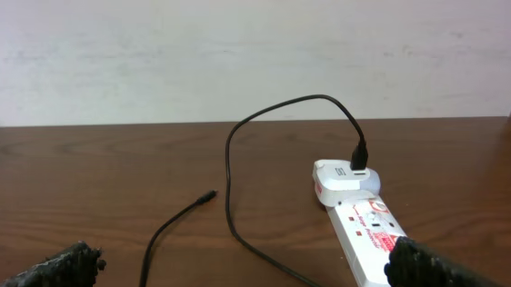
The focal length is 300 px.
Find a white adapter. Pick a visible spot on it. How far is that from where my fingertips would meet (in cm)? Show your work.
Where the fingertips would meet: pixel (234, 270), depth ≈ 9.5 cm
White adapter: pixel (368, 230), depth ≈ 30.6 cm
Forward = object depth − fingertip depth = 30.6 − 9.5 = 21.1 cm
Right of the fingertips ≈ 13.9 cm
Down from the fingertips ≈ 3.6 cm
Distance = √(forward² + right² + down²) = √(21.1² + 13.9² + 3.6²) = 25.5 cm
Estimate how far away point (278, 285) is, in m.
0.282
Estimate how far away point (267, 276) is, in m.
0.291
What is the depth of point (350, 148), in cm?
50.4
